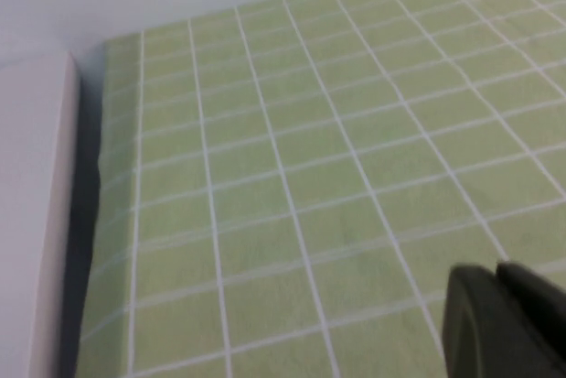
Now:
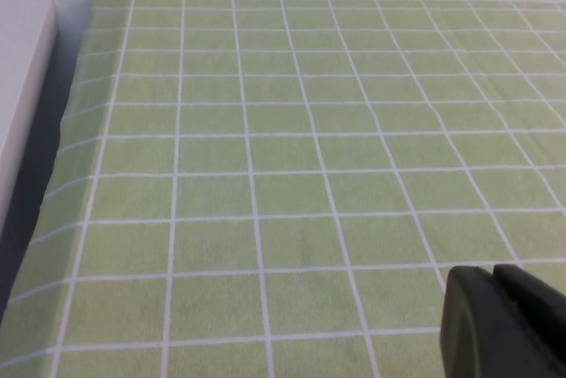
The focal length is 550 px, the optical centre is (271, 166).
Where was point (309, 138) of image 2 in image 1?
[333, 124]
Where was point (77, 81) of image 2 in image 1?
[105, 122]
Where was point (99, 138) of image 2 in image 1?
[133, 171]
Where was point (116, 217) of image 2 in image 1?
[161, 241]
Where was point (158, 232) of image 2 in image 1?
[203, 246]
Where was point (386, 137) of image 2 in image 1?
[410, 105]
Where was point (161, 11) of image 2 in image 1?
[170, 36]
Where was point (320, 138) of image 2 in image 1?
[344, 121]
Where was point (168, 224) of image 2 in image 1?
[211, 236]
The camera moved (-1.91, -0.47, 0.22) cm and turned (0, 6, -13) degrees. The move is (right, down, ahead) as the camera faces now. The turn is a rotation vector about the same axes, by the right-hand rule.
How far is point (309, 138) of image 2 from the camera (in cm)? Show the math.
In image 1: (333, 124)
Lens distortion: small
Corrected for the turn = (333, 124) rotated by (0, -6, 13) degrees = (283, 133)
Parallax in x = 283 - 309 = -26 px
Pixels from centre = 283 - 271 = 12 px
Depth = (focal length * move right - pixels from centre * move ahead) / parallax = (550 * (-1.91) - 12 * 0.22) / (-26) = (-1050.5 - 2.64) / (-26) = -1053.14 / (-26) = 40.5 cm
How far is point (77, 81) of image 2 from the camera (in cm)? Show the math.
In image 1: (105, 122)
Lens distortion: small
Corrected for the turn = (105, 122) rotated by (0, -6, 13) degrees = (55, 76)
Parallax in x = 55 - 77 = -22 px
Pixels from centre = 55 - 271 = -216 px
Depth = (focal length * move right - pixels from centre * move ahead) / parallax = (550 * (-1.91) - (-216) * 0.22) / (-22) = (-1050.5 - (-47.52)) / (-22) = -1002.98 / (-22) = 45.6 cm
